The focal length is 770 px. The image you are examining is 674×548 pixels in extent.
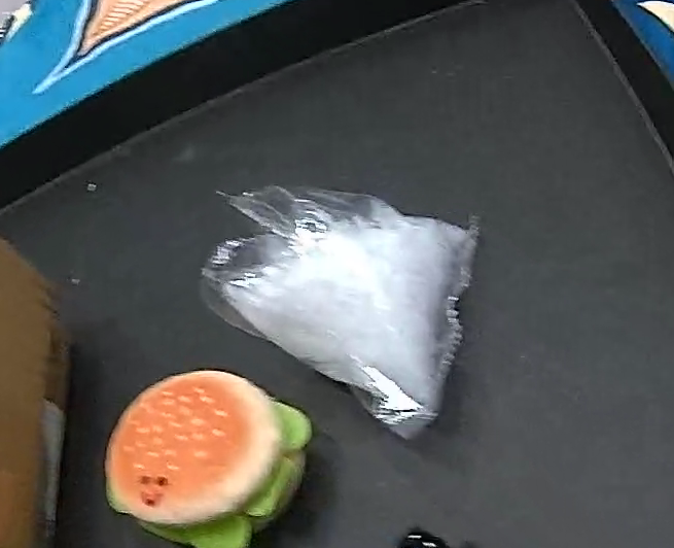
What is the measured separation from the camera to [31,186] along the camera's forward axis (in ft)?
1.199

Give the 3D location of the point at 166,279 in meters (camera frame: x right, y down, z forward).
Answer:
(-0.064, 0.001, 0.283)

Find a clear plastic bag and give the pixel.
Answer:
(357, 299)

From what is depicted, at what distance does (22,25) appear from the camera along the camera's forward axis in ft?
1.772

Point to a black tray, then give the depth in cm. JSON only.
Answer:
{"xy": [603, 295], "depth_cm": 21.0}

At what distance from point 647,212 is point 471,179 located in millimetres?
60

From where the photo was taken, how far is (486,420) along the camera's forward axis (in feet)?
0.652

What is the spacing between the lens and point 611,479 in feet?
0.581

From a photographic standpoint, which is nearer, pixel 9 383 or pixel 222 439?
pixel 222 439

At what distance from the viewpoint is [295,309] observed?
0.664 ft

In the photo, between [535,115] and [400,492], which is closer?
[400,492]

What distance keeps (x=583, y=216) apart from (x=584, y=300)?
0.103 ft

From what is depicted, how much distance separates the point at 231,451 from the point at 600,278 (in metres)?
0.115

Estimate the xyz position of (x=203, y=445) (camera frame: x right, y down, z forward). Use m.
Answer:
(-0.034, 0.043, 0.191)

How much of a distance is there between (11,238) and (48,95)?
0.139m

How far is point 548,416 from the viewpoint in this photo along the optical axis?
194 mm

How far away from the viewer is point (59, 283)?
311 millimetres

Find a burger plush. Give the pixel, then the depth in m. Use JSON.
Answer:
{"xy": [201, 466], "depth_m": 0.188}

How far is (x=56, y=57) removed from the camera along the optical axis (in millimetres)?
487

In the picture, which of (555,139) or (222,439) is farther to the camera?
(555,139)
